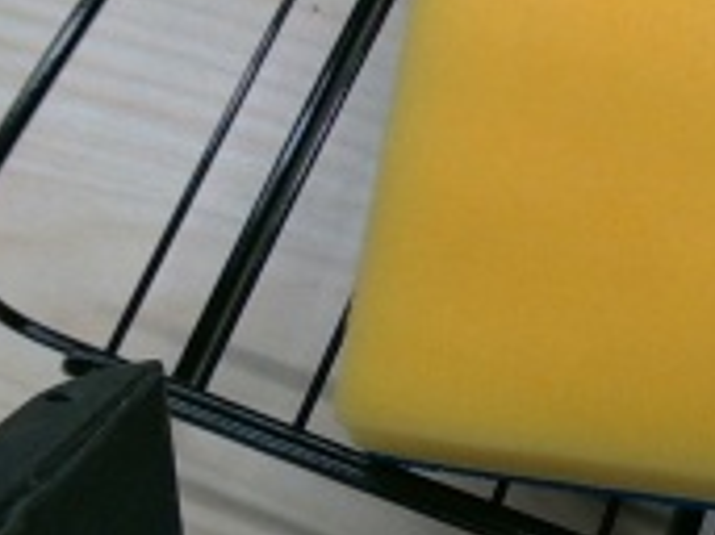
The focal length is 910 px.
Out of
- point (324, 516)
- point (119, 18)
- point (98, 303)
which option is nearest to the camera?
point (324, 516)

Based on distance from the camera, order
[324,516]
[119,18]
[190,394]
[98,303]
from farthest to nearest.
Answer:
1. [119,18]
2. [98,303]
3. [324,516]
4. [190,394]

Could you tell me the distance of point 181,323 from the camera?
0.650 feet

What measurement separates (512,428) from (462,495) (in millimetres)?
33

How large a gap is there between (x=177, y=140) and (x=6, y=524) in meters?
0.155

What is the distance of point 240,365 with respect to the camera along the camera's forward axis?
19.3 centimetres

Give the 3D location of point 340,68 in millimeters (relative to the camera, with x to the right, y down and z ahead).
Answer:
(-3, -45, 215)

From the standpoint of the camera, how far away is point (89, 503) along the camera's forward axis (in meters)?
0.078

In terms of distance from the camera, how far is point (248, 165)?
21.0cm

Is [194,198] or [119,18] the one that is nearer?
[194,198]

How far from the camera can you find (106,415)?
0.083 metres

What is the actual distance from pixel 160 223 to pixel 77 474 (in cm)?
13.6

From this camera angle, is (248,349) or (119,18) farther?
(119,18)

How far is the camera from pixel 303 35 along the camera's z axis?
22.1 cm

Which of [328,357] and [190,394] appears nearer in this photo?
[190,394]

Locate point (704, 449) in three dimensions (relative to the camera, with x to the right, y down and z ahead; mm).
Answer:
(41, 22, 102)

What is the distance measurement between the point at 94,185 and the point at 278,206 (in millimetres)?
42

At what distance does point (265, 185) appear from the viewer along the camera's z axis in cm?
20.6

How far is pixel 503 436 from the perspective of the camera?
0.107m

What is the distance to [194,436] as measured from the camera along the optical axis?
0.623 feet

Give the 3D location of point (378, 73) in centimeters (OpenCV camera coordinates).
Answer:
(0.6, -4.4, 21.4)

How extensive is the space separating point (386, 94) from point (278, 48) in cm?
2.9

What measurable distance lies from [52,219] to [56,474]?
5.77 inches
